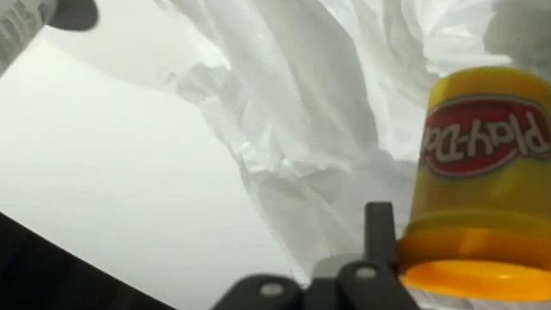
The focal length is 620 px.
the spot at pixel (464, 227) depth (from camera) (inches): 5.6
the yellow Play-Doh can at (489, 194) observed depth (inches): 5.7
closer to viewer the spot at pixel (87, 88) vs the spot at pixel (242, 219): spot at pixel (87, 88)
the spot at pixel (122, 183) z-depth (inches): 16.5
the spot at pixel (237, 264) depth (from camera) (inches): 18.6
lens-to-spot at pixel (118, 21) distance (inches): 11.1
